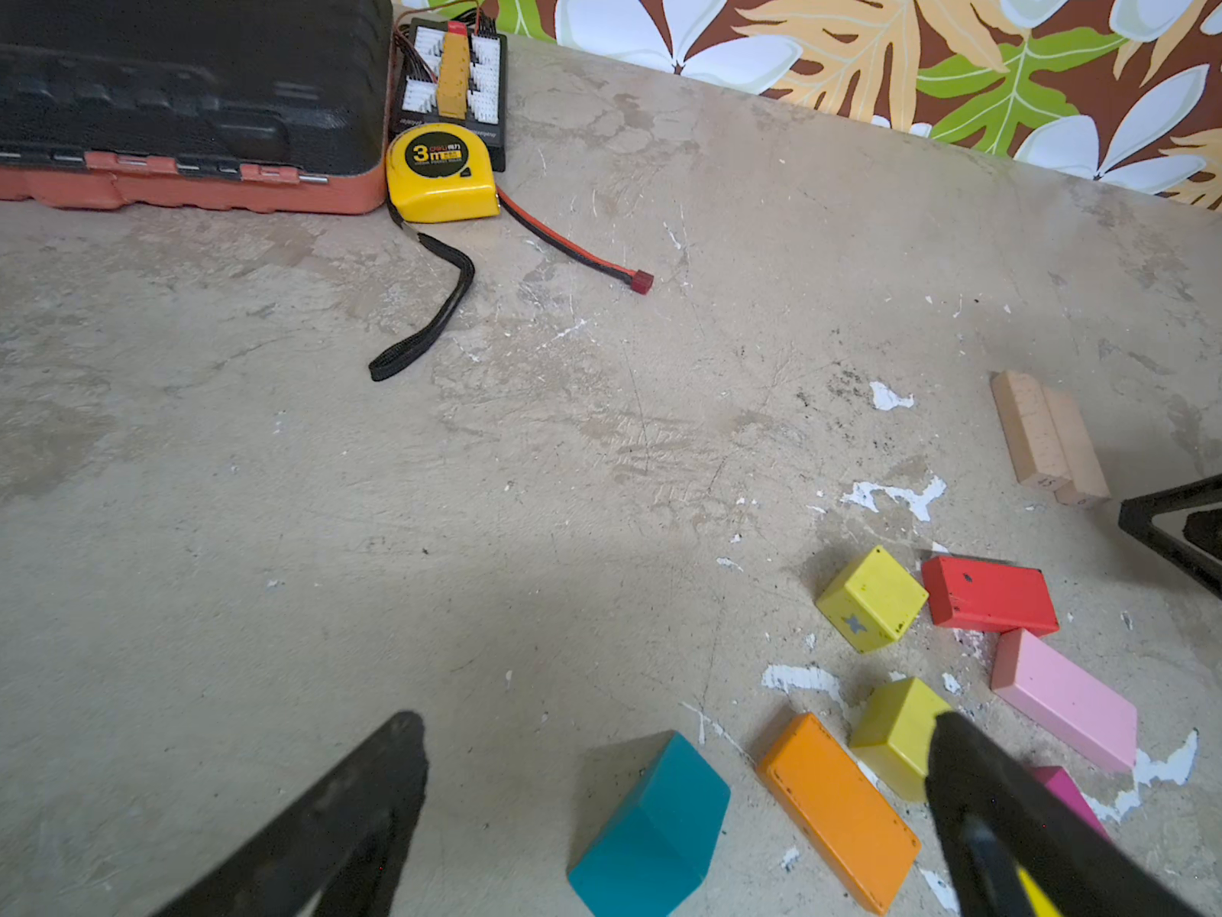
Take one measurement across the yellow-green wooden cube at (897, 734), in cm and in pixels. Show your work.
Real size ≈ 4.1 cm
Edge pixels: (883, 781), (914, 678)
Size in pixels = √((914 − 883)² + (781 − 678)²) = 108 px
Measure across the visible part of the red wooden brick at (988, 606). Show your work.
Real size ≈ 3.3 cm
Edge pixels: (986, 632), (994, 562)
Size in pixels = √((994 − 986)² + (632 − 562)²) = 70 px
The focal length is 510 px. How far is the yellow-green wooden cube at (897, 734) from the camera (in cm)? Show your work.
Depth = focal length × real size ÷ size in pixels = 510 × 4.1 ÷ 108 = 19.4 cm
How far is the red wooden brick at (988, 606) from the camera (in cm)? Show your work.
Depth = focal length × real size ÷ size in pixels = 510 × 3.3 ÷ 70 = 24.0 cm
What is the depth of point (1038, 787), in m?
0.07
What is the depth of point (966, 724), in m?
0.09
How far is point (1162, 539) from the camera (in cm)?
26.5
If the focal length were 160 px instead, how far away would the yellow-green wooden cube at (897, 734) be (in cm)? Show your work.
Depth = focal length × real size ÷ size in pixels = 160 × 4.1 ÷ 108 = 6.1 cm
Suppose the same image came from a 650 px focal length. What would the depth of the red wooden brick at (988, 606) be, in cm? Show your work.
Depth = focal length × real size ÷ size in pixels = 650 × 3.3 ÷ 70 = 30.6 cm
